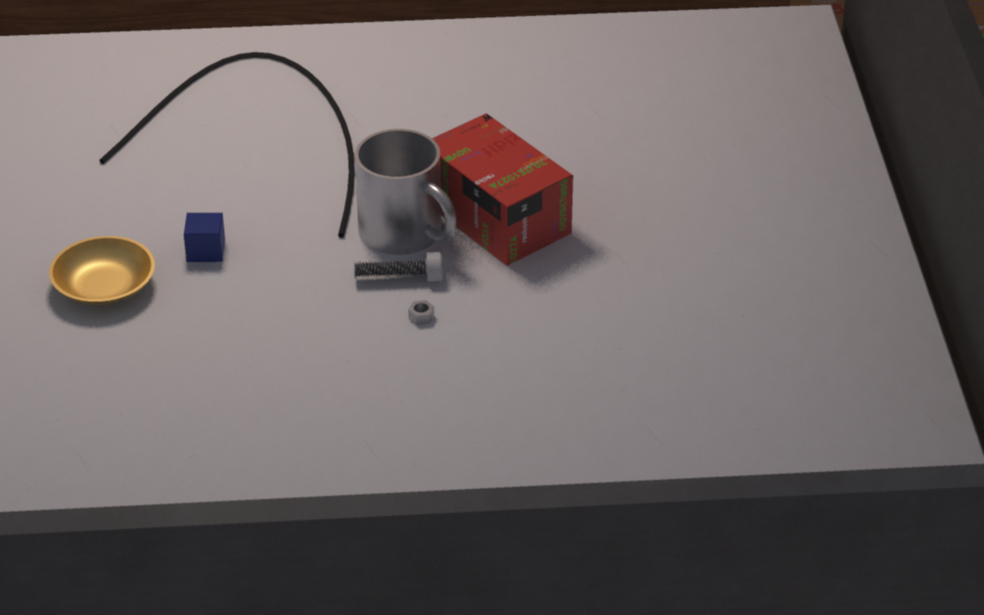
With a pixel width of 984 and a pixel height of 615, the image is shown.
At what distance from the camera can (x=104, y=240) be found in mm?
2020

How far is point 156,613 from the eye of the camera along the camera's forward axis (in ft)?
4.799

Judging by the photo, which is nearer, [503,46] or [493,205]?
[493,205]

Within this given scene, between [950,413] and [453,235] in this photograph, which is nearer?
[950,413]

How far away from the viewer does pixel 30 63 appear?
7.425 ft

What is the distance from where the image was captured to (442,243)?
6.713 feet

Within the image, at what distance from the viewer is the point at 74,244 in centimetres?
201.2

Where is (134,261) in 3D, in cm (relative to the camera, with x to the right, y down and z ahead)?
(-30.9, -3.9, 201.2)

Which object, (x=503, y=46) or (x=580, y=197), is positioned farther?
(x=503, y=46)

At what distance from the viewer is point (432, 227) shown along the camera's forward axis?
6.646ft

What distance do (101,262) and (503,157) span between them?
36.0 cm

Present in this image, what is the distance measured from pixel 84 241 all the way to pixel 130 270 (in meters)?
0.048

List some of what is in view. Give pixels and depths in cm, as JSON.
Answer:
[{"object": "mug", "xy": [401, 193], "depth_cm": 199.1}]

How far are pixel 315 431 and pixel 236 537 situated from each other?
0.436 metres

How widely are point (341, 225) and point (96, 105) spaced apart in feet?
1.015

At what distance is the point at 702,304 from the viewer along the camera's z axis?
1981 millimetres

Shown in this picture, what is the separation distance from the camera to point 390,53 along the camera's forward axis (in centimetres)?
227.7

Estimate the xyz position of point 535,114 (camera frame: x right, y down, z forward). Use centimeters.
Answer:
(4.1, -18.1, 219.7)
